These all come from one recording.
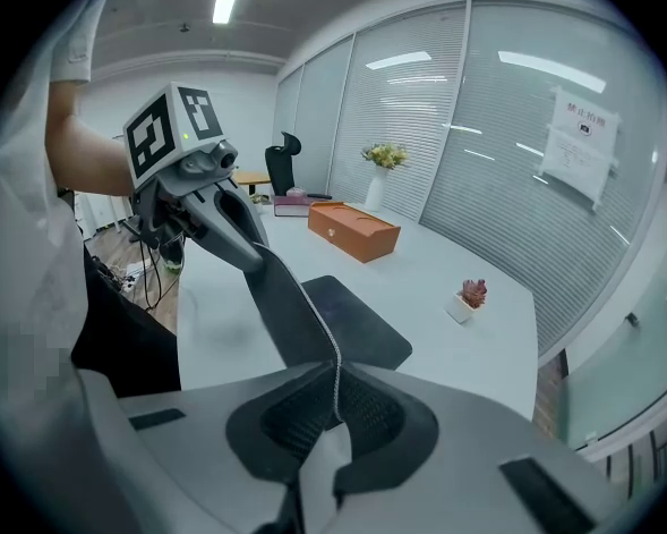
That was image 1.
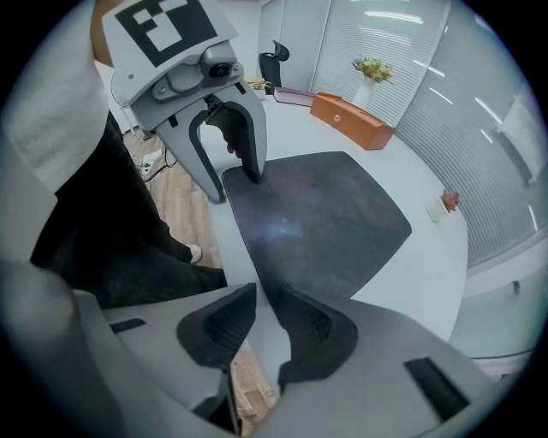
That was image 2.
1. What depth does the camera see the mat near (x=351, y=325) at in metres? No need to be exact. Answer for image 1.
0.24 m
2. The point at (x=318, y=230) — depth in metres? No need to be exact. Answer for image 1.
0.51 m
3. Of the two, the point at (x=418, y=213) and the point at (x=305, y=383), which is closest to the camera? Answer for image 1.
The point at (x=305, y=383)
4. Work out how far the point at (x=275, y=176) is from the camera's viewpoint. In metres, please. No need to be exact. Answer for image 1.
1.16 m
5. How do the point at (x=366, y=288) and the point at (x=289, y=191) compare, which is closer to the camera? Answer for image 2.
The point at (x=366, y=288)
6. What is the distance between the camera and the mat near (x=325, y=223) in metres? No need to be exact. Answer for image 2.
0.14 m
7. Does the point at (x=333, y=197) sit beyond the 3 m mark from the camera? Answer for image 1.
No
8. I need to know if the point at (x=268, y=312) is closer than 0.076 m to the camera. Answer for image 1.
No
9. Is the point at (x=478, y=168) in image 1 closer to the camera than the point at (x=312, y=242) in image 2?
No
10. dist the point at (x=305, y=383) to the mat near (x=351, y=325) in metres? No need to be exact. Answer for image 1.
0.18 m
